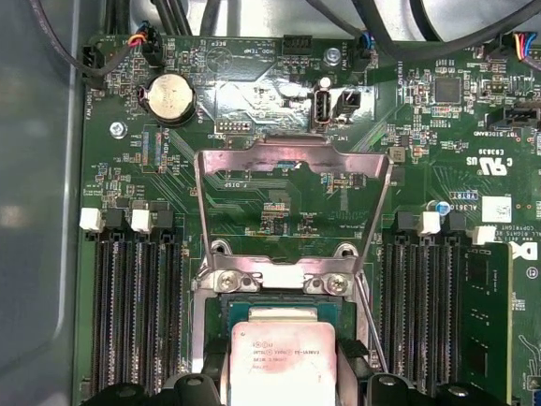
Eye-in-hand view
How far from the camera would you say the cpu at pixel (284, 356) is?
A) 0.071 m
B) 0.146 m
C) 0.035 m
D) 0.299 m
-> B) 0.146 m
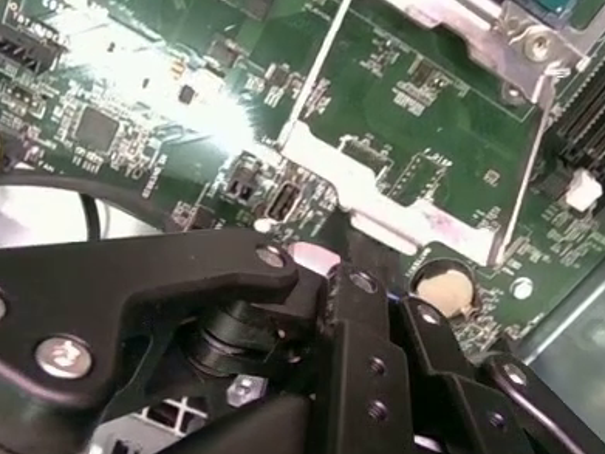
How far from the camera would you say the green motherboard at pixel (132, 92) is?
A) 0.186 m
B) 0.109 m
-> A) 0.186 m
